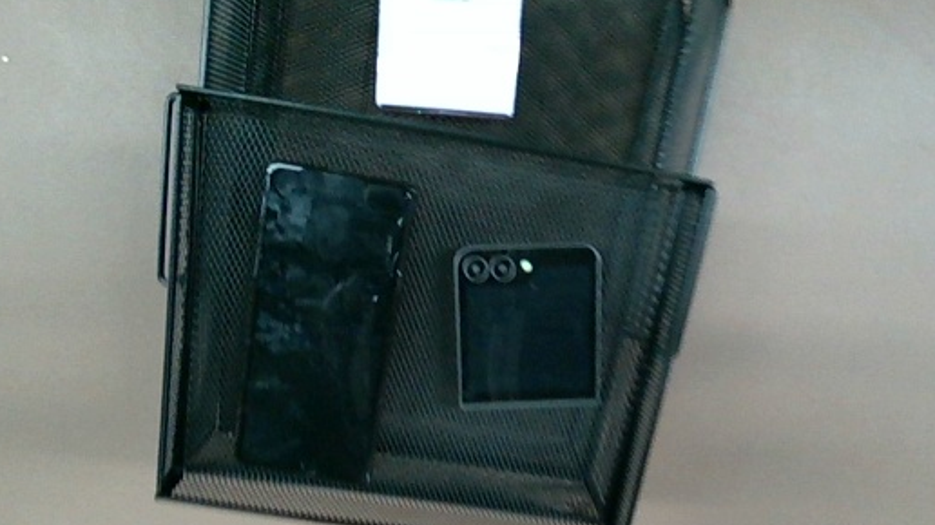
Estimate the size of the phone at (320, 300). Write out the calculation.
True size ≈ 15.4 cm
Edge pixels: (291, 470), (342, 174)
Size in the image = sqrt((342 - 291)^2 + (470 - 174)^2) = 300 px
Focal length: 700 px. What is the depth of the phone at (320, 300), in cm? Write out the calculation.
Distance from the camera = focal length * true size / size in the image = 700 * 15.4 / 300 = 35.9 cm
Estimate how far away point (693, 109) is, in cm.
36.1
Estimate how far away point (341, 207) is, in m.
0.338
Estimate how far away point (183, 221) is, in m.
0.334
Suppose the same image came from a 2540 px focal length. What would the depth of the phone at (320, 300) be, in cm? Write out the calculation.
Distance from the camera = focal length * true size / size in the image = 2540 * 15.4 / 300 = 130.4 cm
